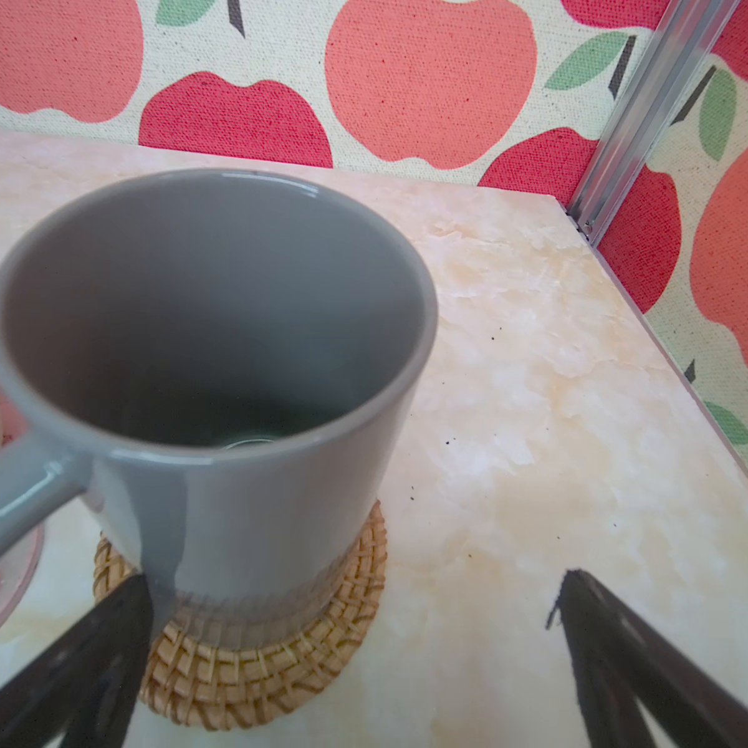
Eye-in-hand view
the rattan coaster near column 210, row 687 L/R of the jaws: left
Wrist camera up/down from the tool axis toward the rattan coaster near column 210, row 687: down
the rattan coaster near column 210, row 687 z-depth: 13.0 centimeters
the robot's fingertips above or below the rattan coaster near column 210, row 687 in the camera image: above
